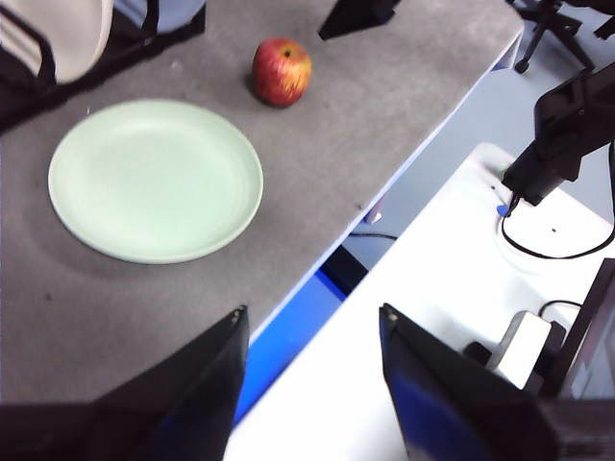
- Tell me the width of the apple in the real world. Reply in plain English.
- Maybe 2.8 inches.
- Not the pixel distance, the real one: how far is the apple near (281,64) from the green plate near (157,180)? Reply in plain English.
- Close to 7.8 inches.
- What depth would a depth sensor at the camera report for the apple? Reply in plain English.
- The apple sits about 20.3 inches away.
